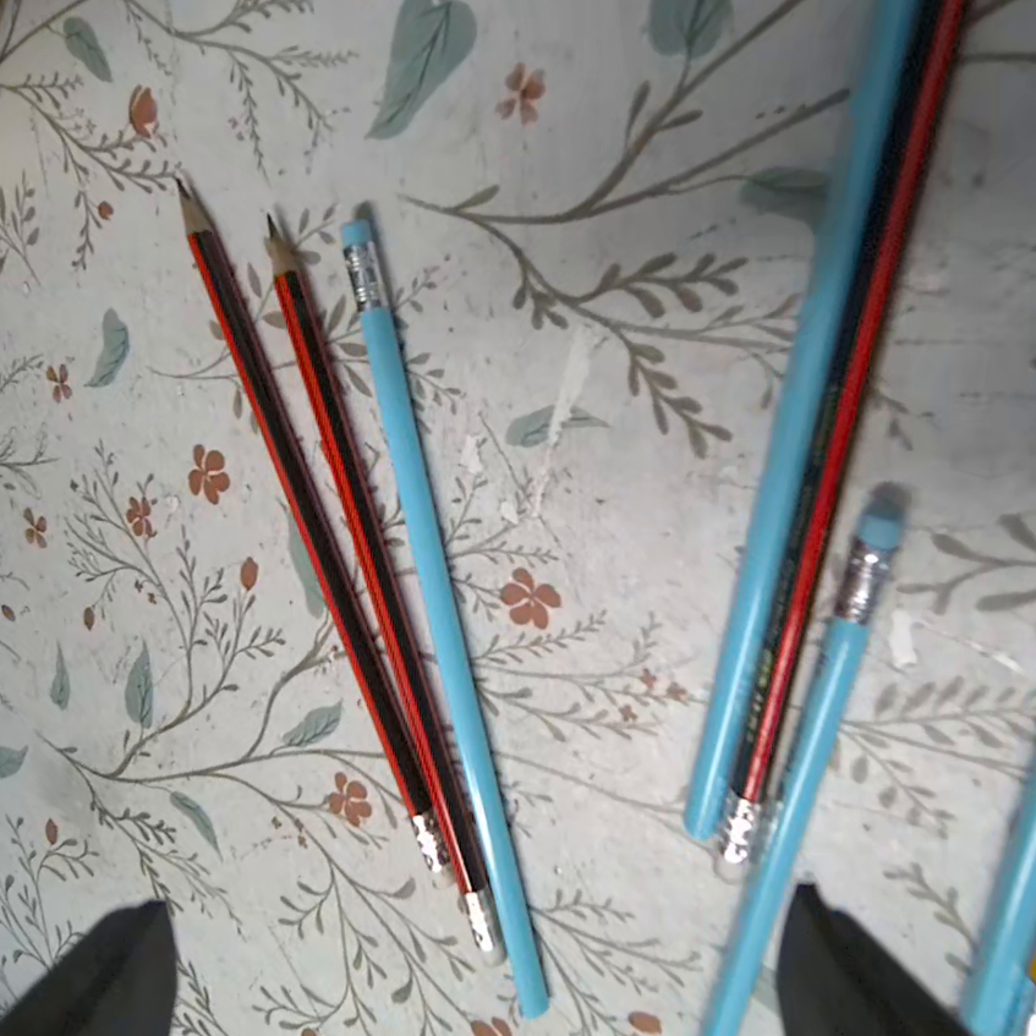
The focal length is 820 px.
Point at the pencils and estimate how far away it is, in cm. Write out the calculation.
Pixel: (437, 593)
Opposite edges: (354, 220), (534, 1017)
Size in pixels = sqrt((534 - 354)^2 + (1017 - 220)^2) = 817 px
Real size: about 18.9 cm
Depth = focal length * real size / size in pixels = 820 * 18.9 / 817 = 19.0 cm
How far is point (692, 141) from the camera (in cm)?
15.3
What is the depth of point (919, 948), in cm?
16.2
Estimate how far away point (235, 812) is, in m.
0.263
